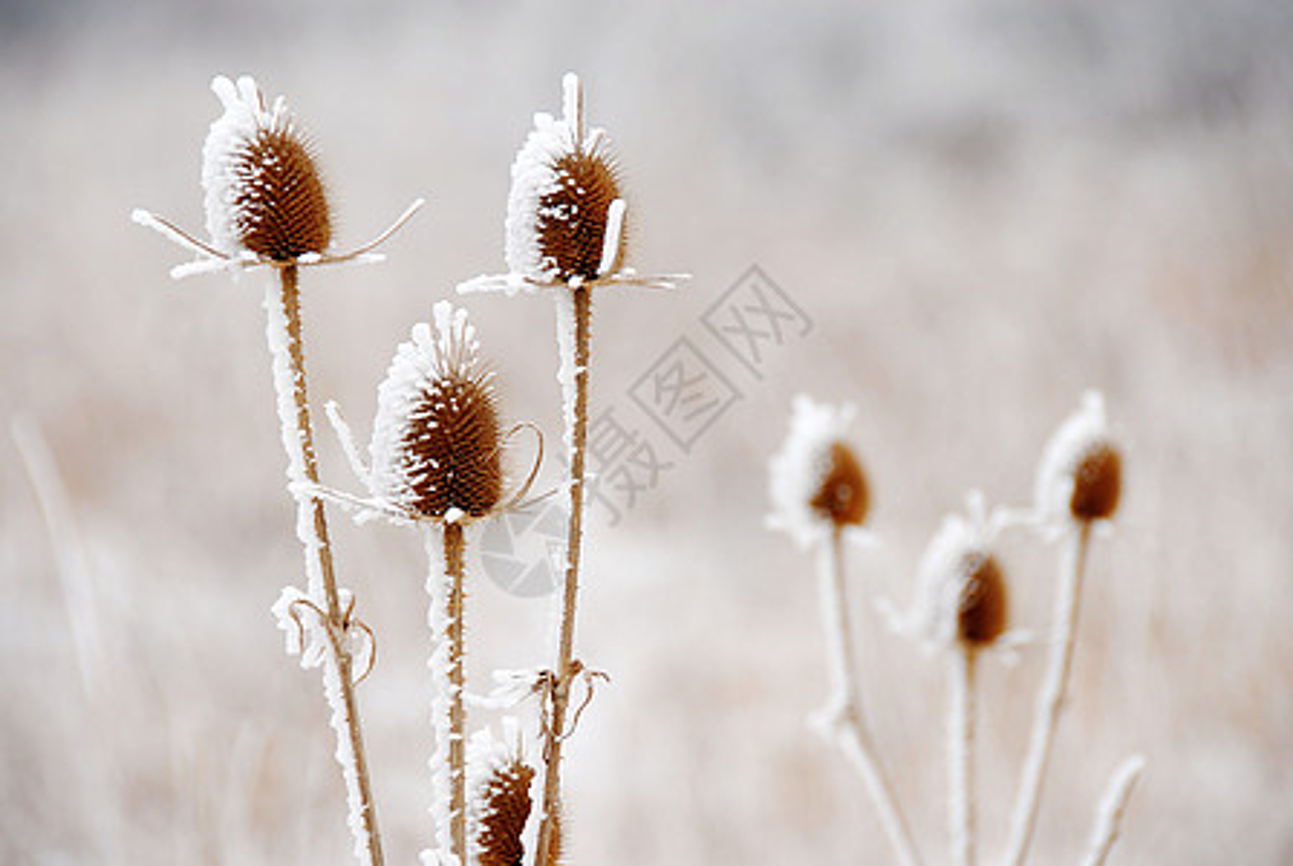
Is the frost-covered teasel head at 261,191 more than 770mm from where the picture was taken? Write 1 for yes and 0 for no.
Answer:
0
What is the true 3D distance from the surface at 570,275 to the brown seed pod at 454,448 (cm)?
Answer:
7.6
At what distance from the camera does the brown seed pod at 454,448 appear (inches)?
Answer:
24.7
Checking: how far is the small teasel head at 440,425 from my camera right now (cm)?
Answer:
62.5
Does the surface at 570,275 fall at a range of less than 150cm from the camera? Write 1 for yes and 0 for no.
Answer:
1
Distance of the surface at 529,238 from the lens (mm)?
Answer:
619
